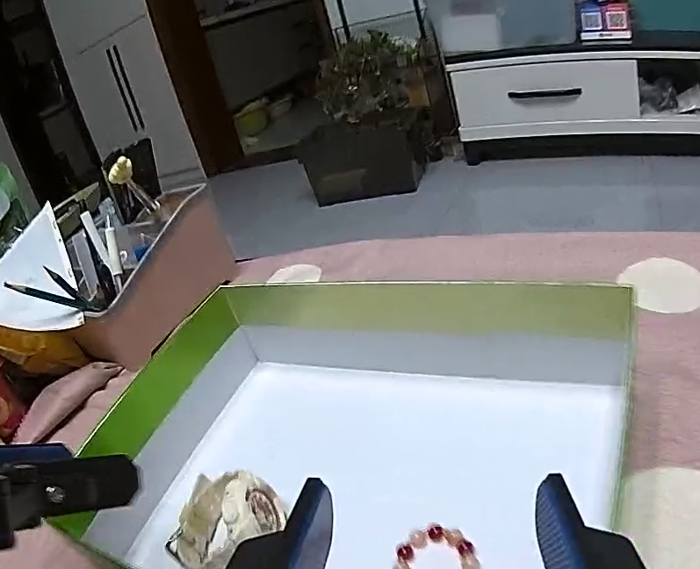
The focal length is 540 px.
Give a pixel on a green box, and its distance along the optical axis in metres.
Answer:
(429, 310), 0.312 metres

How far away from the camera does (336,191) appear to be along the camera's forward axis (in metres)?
1.866

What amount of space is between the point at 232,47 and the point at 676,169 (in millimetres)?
2571

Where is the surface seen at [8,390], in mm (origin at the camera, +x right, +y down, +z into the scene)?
(-355, 93, 466)

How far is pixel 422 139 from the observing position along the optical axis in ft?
6.039

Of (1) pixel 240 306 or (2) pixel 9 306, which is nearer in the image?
(1) pixel 240 306

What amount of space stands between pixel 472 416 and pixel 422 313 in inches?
2.66

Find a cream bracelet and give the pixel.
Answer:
(231,516)

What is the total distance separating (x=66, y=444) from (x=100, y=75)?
9.293 feet

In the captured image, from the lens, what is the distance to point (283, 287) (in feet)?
1.164

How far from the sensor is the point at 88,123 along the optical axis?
113.24 inches

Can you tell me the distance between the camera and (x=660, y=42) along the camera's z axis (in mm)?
1371

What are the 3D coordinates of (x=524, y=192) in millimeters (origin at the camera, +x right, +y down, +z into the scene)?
(519, -287, 1566)

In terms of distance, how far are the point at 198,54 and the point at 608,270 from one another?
8.862 ft

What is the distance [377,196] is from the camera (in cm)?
182.8

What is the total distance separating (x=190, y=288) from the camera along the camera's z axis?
1.717ft

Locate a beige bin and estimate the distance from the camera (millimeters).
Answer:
(165,284), 497 millimeters

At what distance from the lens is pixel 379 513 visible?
266 mm

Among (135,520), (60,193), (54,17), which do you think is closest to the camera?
(135,520)
